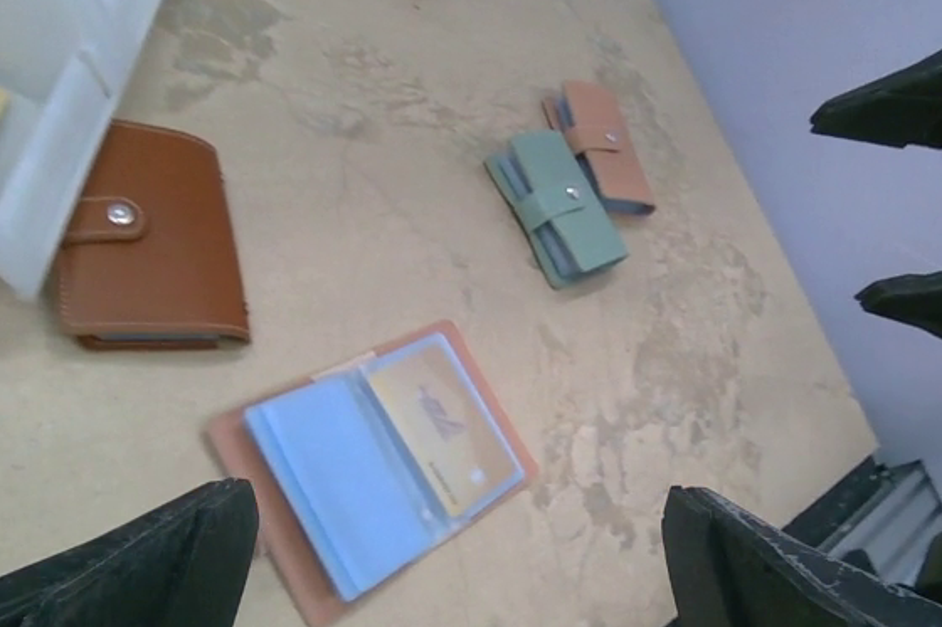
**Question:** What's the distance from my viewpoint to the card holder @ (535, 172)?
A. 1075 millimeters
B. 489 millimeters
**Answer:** B.

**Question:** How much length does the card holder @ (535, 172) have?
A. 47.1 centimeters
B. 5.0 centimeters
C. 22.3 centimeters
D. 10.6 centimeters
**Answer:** D.

